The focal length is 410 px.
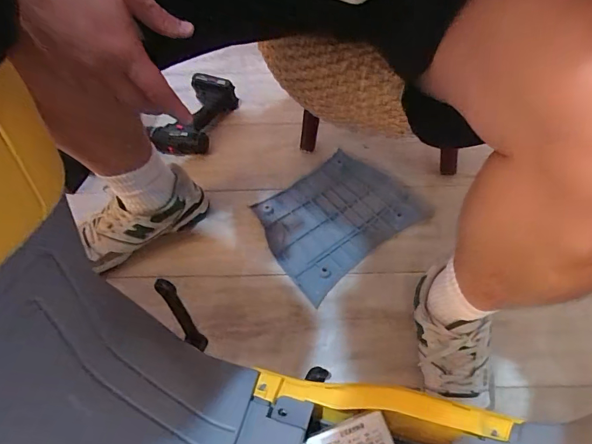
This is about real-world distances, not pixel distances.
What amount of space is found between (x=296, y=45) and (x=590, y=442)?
0.600m

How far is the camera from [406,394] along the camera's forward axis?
408 mm

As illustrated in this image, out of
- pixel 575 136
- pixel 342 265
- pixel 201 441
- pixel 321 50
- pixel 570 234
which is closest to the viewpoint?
pixel 575 136

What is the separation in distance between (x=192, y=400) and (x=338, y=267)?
1.380 ft

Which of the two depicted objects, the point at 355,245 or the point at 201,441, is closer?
the point at 201,441

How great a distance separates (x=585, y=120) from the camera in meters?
0.208

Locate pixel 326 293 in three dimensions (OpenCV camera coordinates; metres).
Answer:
(0.056, 0.126, 0.720)

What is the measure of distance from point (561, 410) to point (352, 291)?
35.9cm

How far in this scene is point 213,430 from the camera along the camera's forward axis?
35.9cm

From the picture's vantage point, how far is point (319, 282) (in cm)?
72.8

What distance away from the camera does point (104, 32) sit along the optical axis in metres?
0.315

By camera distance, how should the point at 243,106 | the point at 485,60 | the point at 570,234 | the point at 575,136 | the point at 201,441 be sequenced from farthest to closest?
the point at 243,106 → the point at 201,441 → the point at 485,60 → the point at 570,234 → the point at 575,136

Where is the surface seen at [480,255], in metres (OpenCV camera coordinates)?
(0.187, 0.034, 0.396)

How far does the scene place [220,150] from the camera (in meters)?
0.966

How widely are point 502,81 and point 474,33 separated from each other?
0.169 feet

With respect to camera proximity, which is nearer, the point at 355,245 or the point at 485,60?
the point at 485,60

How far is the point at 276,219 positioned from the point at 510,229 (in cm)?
53.2

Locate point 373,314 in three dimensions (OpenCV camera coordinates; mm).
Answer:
(133, 158, 689)

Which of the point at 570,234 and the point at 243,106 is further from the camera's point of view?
the point at 243,106

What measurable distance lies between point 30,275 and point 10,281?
0.014 meters

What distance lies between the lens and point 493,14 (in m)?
0.276

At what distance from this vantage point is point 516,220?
304 mm

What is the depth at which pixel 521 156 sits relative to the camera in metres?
0.265
